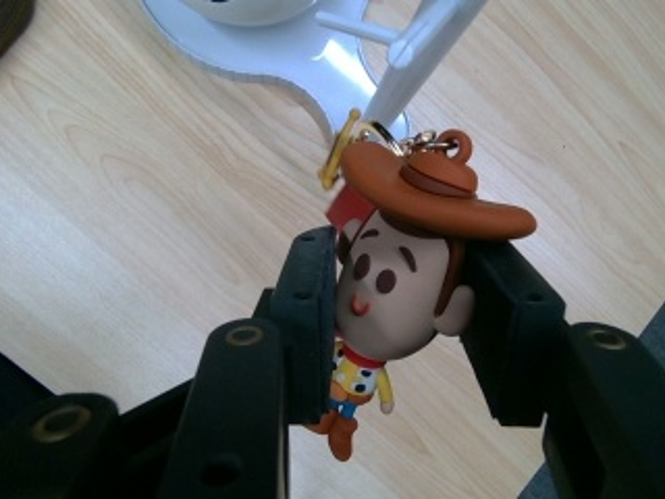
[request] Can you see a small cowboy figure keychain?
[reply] yes
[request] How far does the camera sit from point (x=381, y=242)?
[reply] 9.6 centimetres
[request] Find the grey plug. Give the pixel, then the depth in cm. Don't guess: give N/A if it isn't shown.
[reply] N/A
